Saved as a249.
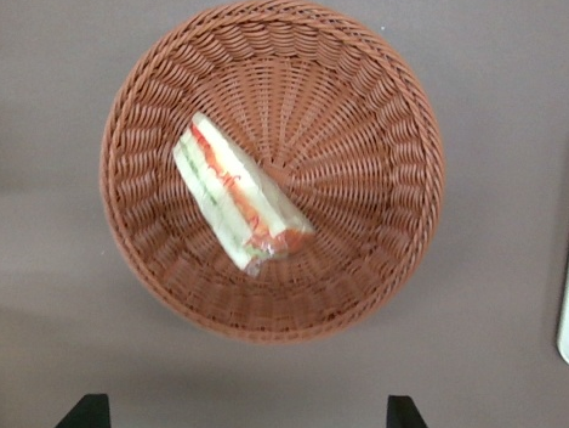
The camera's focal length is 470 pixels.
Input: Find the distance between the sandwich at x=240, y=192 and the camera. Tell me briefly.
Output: I'd say 0.361 meters.
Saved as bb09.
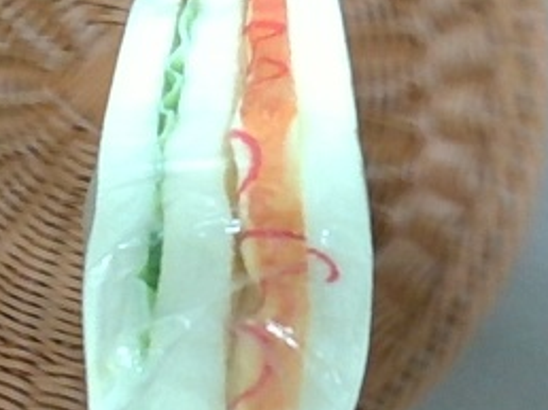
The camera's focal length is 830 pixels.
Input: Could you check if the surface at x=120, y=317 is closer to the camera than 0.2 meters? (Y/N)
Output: Y.
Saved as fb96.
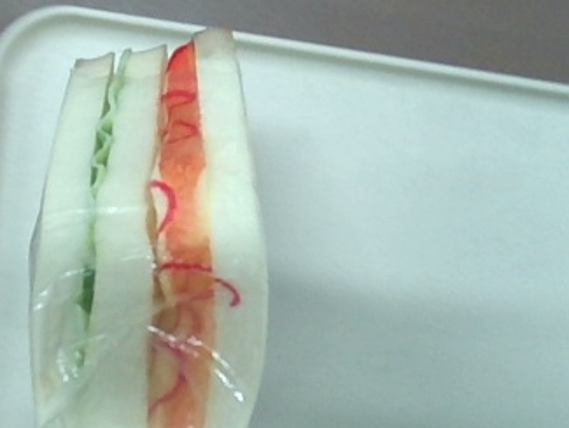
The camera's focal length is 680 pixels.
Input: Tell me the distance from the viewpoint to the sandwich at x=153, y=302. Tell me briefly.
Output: Around 0.137 meters.
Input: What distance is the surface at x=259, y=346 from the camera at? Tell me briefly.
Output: It's about 0.139 meters away.
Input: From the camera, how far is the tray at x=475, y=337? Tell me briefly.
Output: The depth is 0.313 meters.
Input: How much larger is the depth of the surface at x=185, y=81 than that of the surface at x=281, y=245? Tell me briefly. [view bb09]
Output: 0.027 meters farther.
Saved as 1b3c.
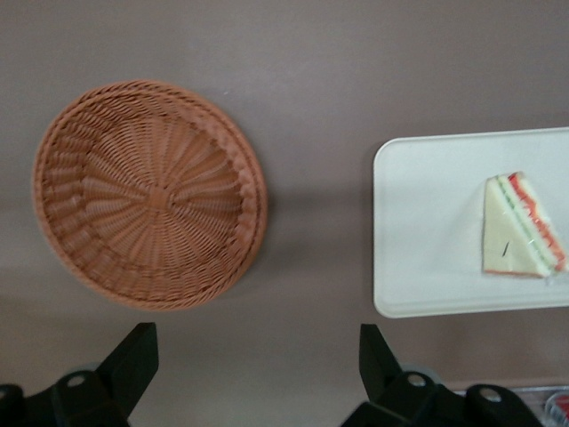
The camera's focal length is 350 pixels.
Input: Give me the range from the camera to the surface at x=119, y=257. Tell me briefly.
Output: About 0.490 meters.
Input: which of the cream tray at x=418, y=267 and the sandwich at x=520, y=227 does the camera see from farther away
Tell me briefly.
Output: The cream tray is the farther one.
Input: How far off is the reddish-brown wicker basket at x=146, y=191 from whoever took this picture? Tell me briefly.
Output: 0.472 meters, roughly.
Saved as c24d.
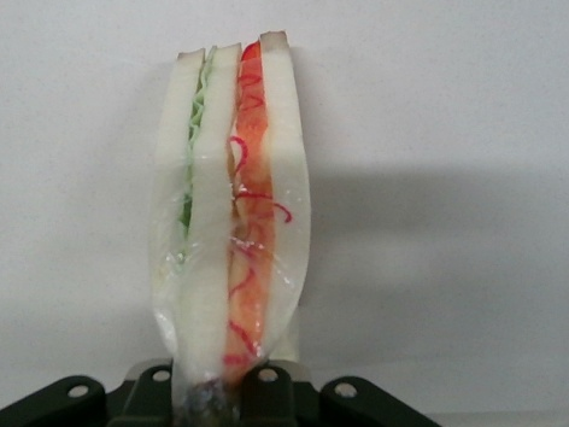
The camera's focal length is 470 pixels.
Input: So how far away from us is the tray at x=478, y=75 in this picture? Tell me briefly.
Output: It's roughly 0.214 meters from the lens.
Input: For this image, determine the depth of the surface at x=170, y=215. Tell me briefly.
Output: Its depth is about 0.149 meters.
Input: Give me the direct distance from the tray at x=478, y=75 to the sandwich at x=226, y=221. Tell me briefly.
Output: Straight line: 0.143 meters.
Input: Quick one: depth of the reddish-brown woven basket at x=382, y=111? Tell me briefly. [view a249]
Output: Estimated at 0.421 meters.
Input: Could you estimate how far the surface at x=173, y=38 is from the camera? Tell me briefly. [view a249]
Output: It's roughly 0.379 meters from the lens.
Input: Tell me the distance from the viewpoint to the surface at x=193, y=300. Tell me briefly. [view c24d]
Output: It's about 0.132 meters away.
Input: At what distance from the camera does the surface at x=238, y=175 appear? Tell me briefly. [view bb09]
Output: About 0.156 meters.
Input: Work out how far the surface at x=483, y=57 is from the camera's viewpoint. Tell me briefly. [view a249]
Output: 0.429 meters from the camera.
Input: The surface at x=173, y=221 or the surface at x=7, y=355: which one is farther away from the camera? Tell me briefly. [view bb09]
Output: The surface at x=7, y=355, it's more distant.
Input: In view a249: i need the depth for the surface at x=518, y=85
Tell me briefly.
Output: 0.434 meters or so.
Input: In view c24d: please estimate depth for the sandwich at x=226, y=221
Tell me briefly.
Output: Its depth is about 0.143 meters.
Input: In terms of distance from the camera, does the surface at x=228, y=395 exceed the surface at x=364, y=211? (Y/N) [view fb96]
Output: N.
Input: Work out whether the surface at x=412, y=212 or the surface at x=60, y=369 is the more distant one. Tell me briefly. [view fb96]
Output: The surface at x=412, y=212 lies farther out.
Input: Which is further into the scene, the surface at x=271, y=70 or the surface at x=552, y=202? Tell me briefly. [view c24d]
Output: The surface at x=552, y=202 lies farther out.
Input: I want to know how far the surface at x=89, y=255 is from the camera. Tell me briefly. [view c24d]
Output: The surface at x=89, y=255 sits about 0.227 meters away.
